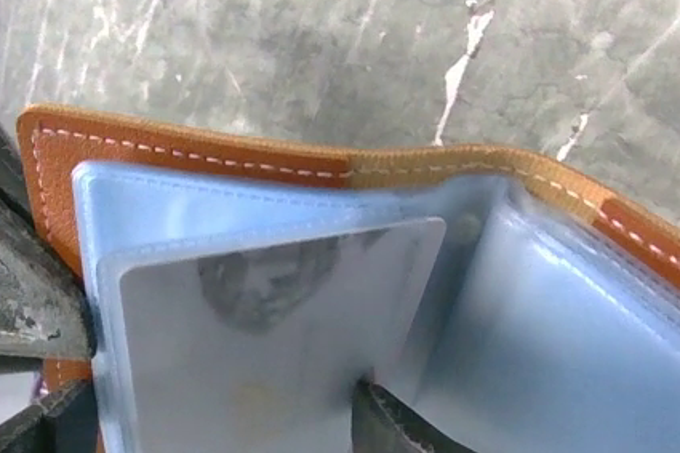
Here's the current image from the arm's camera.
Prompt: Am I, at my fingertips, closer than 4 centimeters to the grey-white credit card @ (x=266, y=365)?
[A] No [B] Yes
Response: B

